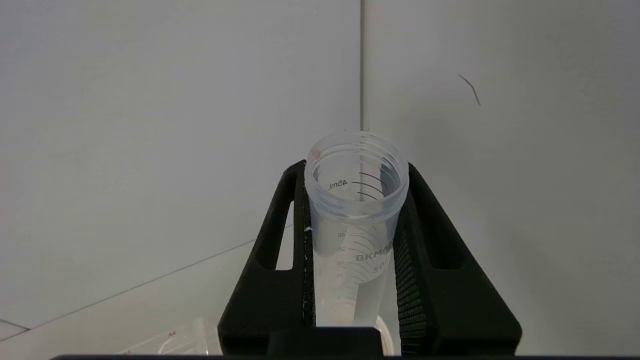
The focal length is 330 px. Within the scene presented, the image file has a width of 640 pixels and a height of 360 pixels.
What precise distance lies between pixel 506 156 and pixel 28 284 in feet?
1.328

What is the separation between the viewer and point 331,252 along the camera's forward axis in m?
0.147

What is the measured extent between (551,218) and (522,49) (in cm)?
7.4

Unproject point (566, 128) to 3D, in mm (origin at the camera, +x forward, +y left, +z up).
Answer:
(123, -93, 21)

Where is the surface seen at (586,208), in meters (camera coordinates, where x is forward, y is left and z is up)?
(0.127, -0.104, -0.009)

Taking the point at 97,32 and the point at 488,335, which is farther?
the point at 97,32

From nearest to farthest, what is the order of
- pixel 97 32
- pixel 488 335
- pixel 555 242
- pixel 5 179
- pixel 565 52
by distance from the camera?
pixel 488 335 → pixel 565 52 → pixel 555 242 → pixel 97 32 → pixel 5 179

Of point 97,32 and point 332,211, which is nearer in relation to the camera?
point 332,211

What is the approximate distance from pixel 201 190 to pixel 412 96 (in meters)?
0.204

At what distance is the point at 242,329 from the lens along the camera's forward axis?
91 millimetres

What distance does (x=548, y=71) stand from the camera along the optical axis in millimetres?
121

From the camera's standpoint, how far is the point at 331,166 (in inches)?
6.51

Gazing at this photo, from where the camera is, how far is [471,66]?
15.7 cm

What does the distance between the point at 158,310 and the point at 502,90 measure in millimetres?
377

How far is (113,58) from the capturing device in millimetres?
198

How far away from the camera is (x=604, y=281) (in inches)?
5.15

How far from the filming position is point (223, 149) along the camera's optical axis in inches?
10.97
